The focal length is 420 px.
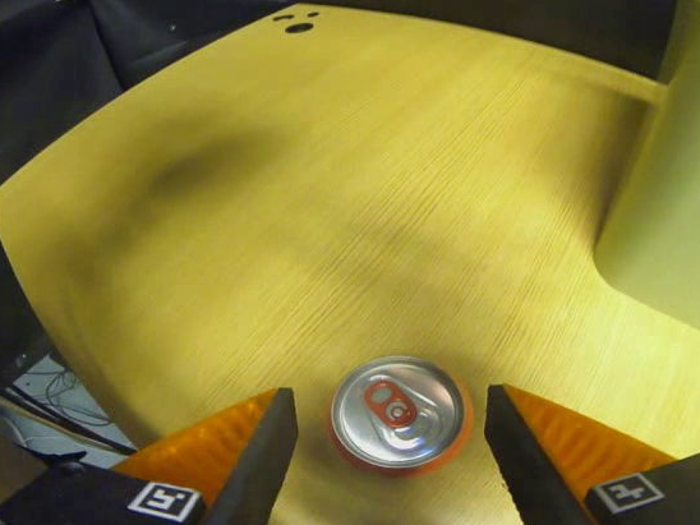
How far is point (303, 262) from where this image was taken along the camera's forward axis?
313 millimetres

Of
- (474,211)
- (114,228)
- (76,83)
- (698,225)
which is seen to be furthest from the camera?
(76,83)

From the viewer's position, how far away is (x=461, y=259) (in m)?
0.296

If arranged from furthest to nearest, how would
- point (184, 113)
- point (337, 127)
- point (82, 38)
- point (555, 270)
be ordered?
point (82, 38)
point (184, 113)
point (337, 127)
point (555, 270)

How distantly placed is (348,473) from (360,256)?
0.579 feet

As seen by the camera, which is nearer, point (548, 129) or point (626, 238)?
point (626, 238)

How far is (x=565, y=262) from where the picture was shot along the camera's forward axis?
11.03 inches

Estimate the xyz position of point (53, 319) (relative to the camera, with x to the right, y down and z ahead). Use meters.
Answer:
(-0.281, 0.069, 0.309)

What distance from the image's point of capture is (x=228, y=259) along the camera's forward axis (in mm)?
324

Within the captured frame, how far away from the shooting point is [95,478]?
2.87 inches

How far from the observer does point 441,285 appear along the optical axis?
0.935 ft

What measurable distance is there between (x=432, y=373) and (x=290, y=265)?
0.188 m

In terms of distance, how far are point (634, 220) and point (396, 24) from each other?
57.4 cm

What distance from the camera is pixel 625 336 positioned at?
0.235 m

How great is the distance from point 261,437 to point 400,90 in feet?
1.479

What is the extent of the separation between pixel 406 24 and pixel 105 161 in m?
0.531

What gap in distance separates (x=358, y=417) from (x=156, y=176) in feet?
1.247

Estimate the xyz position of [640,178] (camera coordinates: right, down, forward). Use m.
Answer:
(0.176, -0.054, 0.199)

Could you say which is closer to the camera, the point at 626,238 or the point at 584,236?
the point at 626,238

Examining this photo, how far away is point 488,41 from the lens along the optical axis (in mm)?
517

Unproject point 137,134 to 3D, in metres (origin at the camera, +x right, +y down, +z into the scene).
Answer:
(-0.288, -0.184, 0.470)

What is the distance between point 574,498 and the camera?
7.2cm

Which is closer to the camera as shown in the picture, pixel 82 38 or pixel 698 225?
pixel 698 225
